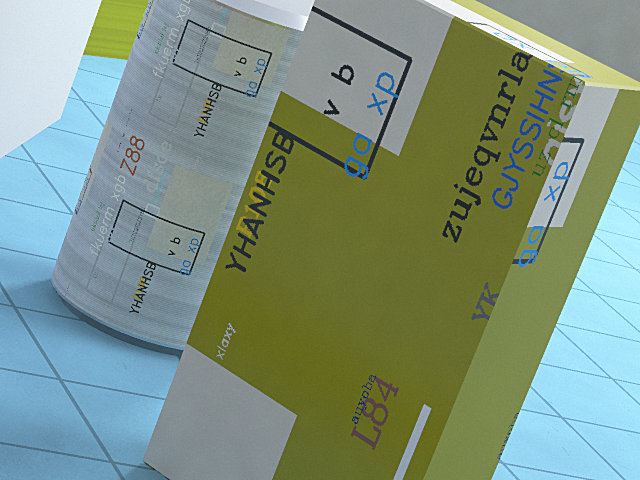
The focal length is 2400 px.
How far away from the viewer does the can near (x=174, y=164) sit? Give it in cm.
77.0 centimeters

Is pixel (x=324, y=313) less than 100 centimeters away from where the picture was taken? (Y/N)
Y

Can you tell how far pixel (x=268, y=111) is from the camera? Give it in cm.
76.8 centimeters

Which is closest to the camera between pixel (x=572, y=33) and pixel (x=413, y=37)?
pixel (x=413, y=37)

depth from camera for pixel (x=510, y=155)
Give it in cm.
62.4 centimeters

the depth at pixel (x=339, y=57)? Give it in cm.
65.6 centimeters

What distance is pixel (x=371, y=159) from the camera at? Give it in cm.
65.0 centimeters

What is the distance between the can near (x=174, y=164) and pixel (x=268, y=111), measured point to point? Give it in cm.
3.5 centimeters

